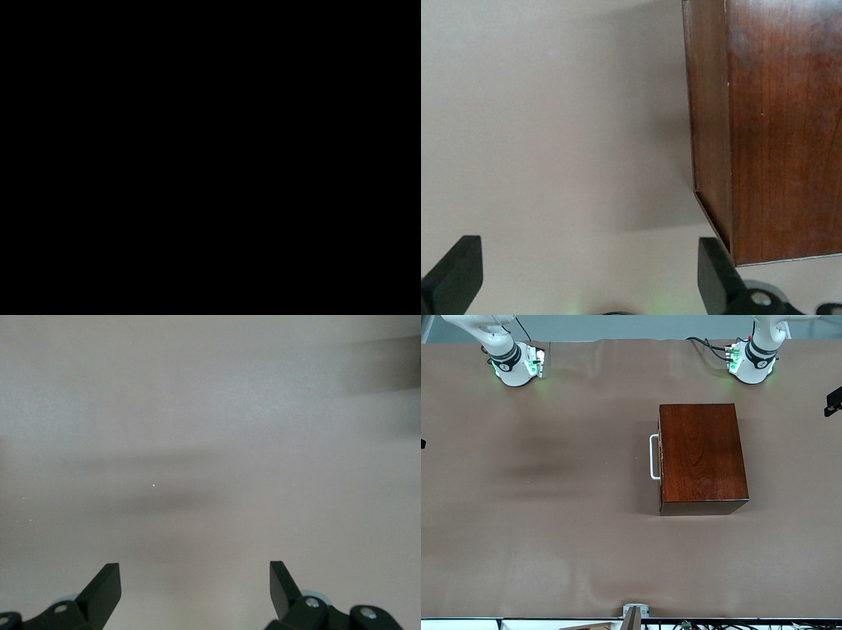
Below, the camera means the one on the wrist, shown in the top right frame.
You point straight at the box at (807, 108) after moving 22.8 cm to the right and 5.1 cm up.
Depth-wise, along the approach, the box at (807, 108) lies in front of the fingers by 24.8 cm.
